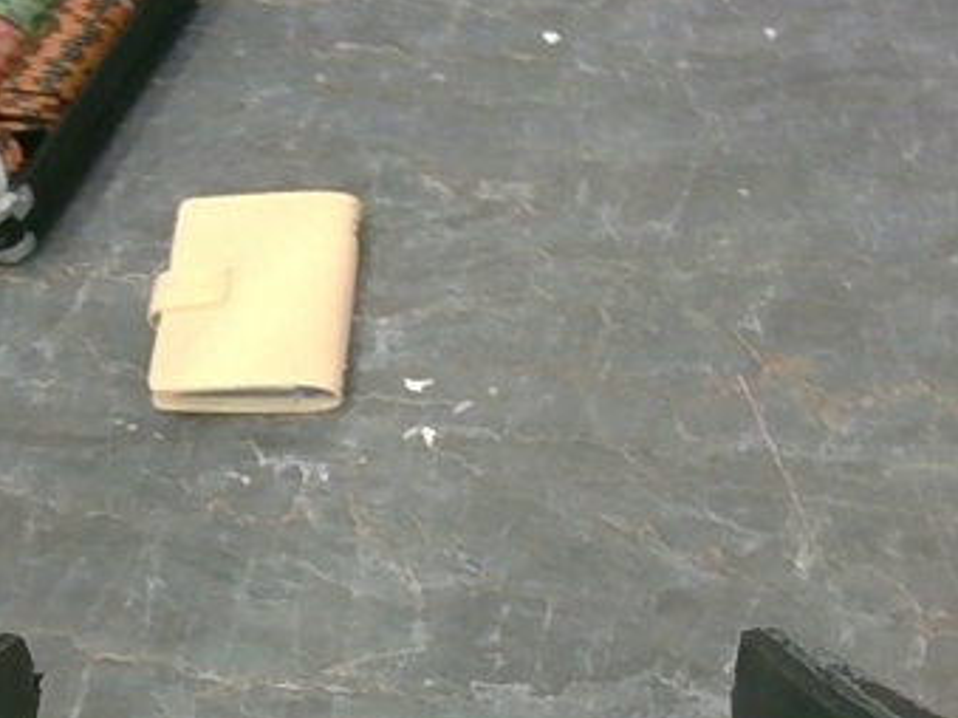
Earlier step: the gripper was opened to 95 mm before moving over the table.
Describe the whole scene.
A pale, cream-coloured folding case with a strap lies on a grey surface with marble-like veins and a few white specks. At the top left is part of a dark-edged container or case with an orange and green patterned interior. Dark gripper parts show at the bottom corners.

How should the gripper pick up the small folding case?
Grip it gently across its sides, keeping it closed

How much is the width of the card holder at pixel column 261, row 298 in centimetres? Just the number.
8.3

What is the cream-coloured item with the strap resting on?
A grey, marble-patterned surface

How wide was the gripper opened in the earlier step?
The gripper was opened to 95 mm.

